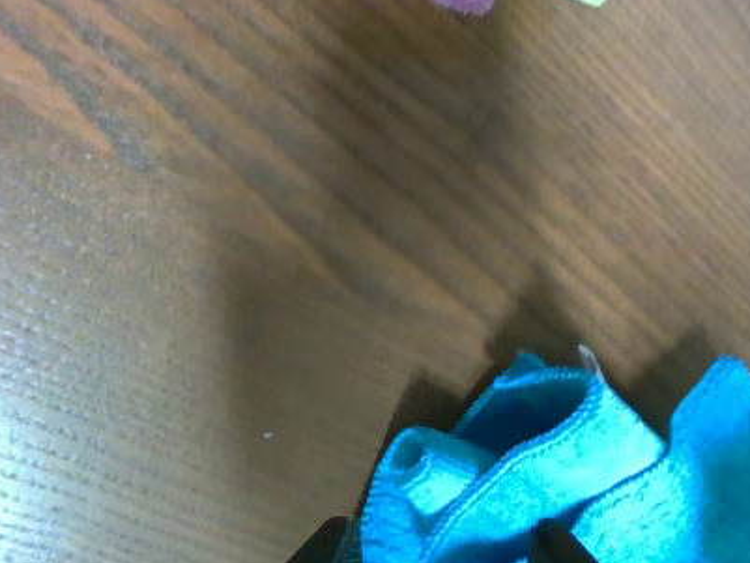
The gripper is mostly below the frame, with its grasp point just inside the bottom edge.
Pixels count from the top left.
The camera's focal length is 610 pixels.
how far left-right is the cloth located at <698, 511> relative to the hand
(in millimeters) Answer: right: 93
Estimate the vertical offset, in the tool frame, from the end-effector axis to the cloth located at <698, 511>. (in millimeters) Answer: down: 80
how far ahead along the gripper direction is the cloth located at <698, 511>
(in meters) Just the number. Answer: 0.10
